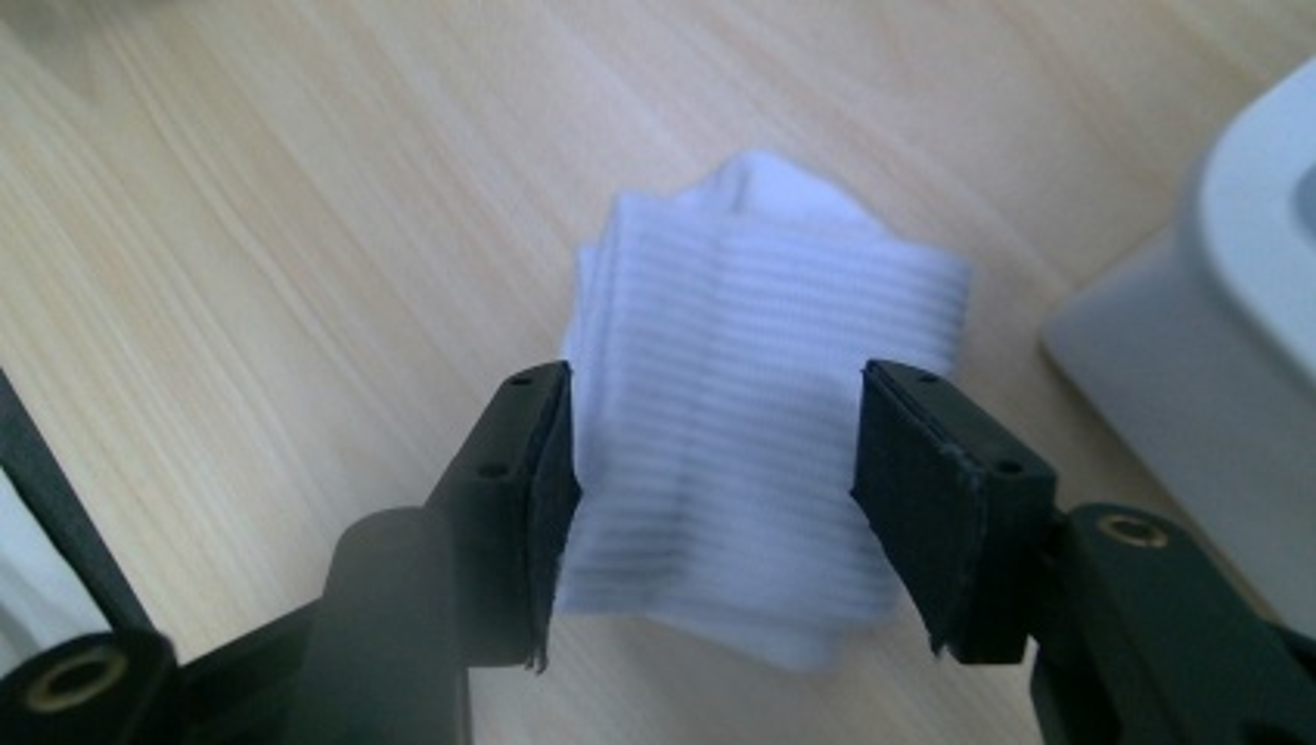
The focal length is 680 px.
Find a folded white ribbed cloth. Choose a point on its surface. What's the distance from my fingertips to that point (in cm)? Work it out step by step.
Where the fingertips would meet: pixel (710, 411), depth ≈ 11.2 cm
Folded white ribbed cloth: pixel (752, 330), depth ≈ 14.7 cm
Forward = object depth − fingertip depth = 14.7 − 11.2 = 3.5 cm
Right of the fingertips ≈ 1.2 cm
Down from the fingertips ≈ -1.5 cm
Distance = √(forward² + right² + down²) = √(3.5² + 1.2² + (-1.5)²) = 4.0 cm
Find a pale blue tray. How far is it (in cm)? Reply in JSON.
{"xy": [1243, 296], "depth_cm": 7.2}
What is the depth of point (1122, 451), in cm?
14.6
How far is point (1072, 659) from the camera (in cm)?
6.7
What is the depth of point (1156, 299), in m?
0.10
